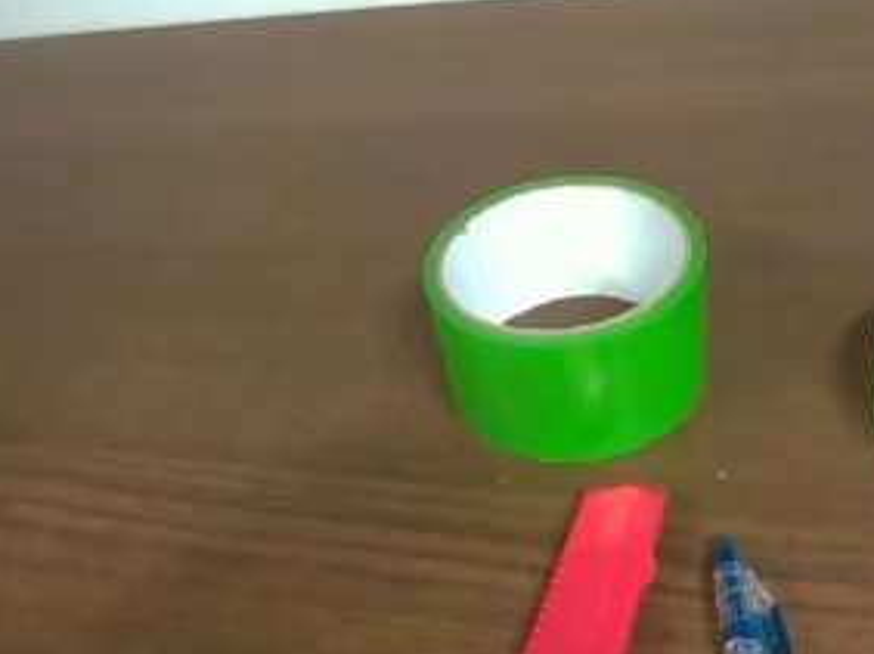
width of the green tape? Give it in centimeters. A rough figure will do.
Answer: 8 cm
